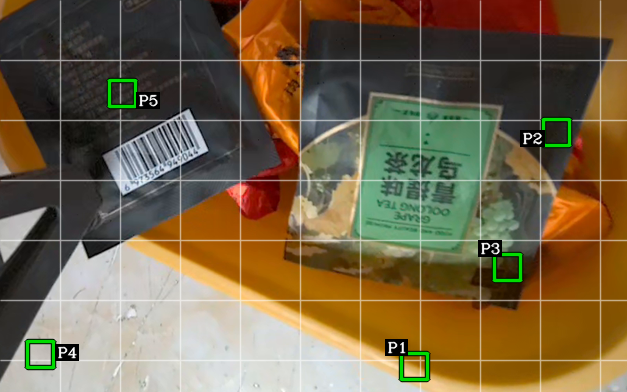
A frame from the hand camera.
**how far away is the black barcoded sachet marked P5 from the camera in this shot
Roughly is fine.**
Estimated at 179 millimeters.

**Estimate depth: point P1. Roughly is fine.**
That's 176 millimeters.

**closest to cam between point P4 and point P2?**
That's point P2.

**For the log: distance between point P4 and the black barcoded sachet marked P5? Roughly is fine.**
Roughly 185 millimeters in a straight line.

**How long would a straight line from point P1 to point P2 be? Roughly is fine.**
Looks like 79 millimeters.

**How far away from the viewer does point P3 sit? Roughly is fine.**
Its depth is about 206 millimeters.

